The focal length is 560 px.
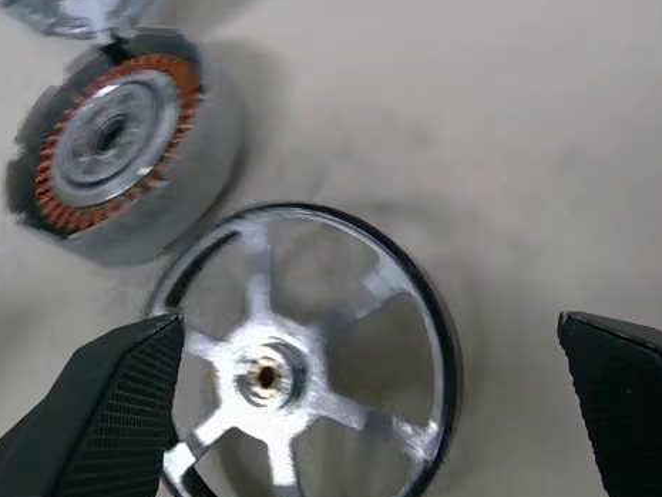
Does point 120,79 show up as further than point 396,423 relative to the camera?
Yes

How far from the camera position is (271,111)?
20.2cm

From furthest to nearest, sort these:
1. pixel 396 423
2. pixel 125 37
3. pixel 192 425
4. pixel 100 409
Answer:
pixel 125 37 → pixel 192 425 → pixel 396 423 → pixel 100 409

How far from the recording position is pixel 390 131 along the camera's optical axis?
0.583 feet

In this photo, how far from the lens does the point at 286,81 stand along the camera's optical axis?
205mm

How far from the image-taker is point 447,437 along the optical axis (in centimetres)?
9.7

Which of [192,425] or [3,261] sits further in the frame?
[3,261]

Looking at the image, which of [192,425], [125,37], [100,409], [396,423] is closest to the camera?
[100,409]

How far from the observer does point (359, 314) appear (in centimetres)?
13.4

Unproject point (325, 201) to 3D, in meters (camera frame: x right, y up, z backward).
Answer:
(-0.002, 0.015, -0.177)

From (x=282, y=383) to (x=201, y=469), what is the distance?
42 millimetres

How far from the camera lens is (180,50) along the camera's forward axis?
20.4 cm

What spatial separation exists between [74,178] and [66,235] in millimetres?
24

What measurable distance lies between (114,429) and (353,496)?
7.6 cm

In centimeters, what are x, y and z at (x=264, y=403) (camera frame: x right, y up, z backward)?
(-1.6, -3.7, -13.2)

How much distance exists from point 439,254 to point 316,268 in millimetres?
37

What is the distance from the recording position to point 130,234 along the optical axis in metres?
0.18

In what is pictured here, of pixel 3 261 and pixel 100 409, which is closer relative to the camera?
pixel 100 409

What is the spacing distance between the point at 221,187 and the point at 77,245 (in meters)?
0.05

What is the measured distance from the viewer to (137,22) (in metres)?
0.21

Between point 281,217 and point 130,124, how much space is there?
90 mm

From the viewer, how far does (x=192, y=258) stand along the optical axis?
0.524 ft

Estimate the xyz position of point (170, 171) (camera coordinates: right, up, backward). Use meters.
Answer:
(-0.051, 0.025, -0.178)
